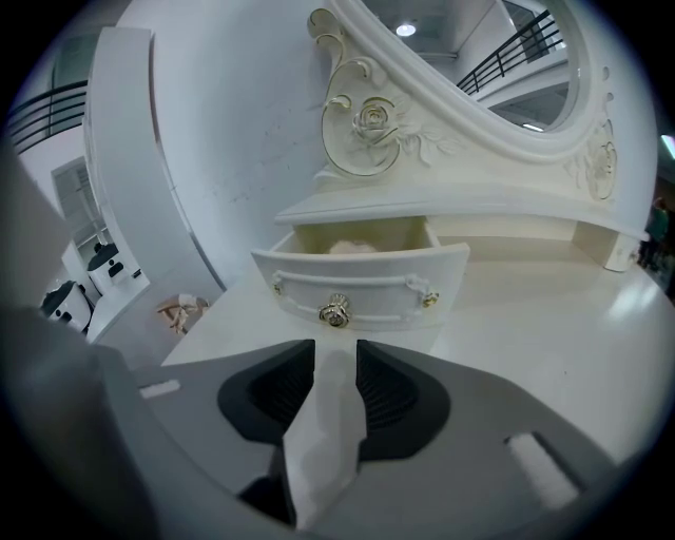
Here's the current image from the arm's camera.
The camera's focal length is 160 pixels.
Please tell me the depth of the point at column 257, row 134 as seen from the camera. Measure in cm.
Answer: 27.6 cm
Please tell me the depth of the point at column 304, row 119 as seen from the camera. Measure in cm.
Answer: 24.0 cm
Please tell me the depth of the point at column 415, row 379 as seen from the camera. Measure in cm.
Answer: 5.2 cm
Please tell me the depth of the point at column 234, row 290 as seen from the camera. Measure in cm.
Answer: 23.8 cm
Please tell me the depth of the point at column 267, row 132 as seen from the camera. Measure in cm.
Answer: 27.0 cm
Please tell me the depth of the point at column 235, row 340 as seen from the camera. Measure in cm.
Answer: 15.4 cm
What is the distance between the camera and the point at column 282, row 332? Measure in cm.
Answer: 15.6 cm
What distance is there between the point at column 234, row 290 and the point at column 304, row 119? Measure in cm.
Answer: 34.2 cm
